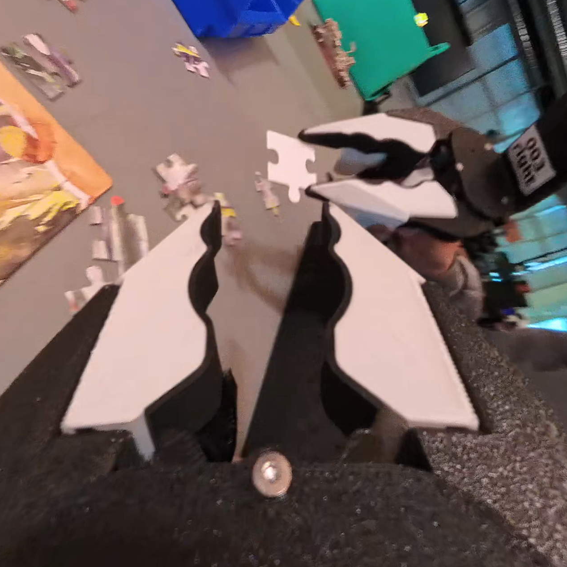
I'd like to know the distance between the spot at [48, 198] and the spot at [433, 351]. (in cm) 18.1cm
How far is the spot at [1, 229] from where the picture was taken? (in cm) Depth: 14.9cm.
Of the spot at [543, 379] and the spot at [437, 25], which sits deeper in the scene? The spot at [437, 25] lies farther out.
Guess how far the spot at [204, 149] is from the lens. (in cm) That's 29.6cm.
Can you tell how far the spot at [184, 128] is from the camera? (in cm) I'd estimate 28.2cm.
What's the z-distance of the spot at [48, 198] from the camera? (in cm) 17.0cm.
